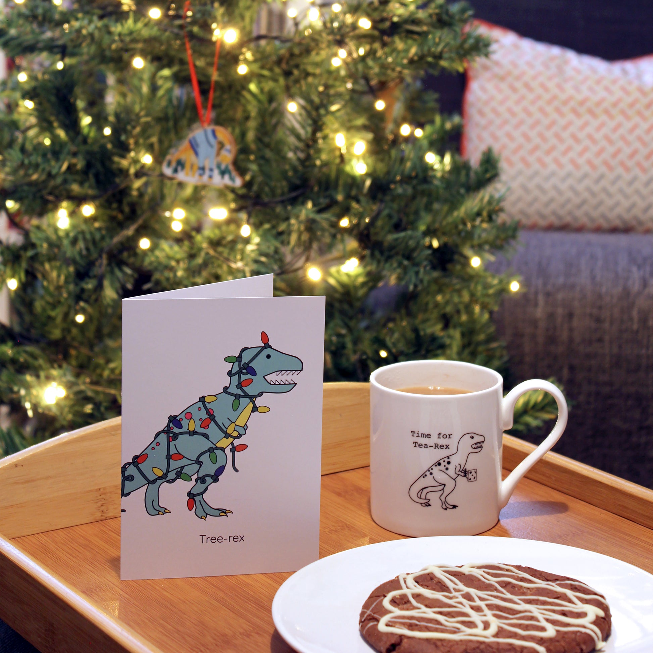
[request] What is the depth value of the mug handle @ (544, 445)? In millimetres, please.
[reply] 635
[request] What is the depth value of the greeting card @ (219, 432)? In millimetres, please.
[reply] 565
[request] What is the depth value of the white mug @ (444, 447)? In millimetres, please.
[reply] 600
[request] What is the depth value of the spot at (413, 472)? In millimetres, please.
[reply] 606
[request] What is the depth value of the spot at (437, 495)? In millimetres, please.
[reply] 607
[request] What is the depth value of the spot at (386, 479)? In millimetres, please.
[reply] 618
